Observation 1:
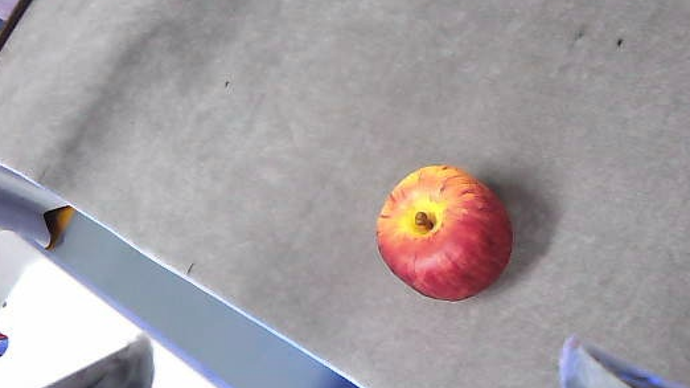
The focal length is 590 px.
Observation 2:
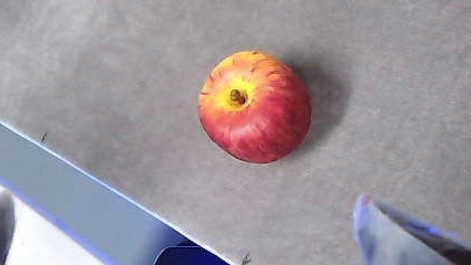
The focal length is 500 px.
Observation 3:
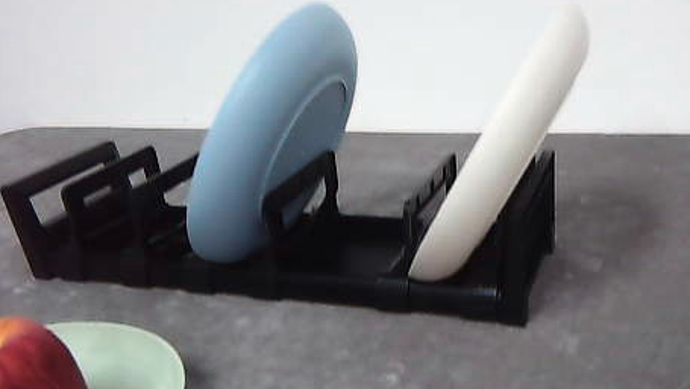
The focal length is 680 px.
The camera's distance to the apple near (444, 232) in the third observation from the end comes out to 30 cm.
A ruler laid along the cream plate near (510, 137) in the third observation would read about 17 cm.
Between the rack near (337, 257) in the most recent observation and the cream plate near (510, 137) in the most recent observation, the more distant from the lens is the rack.
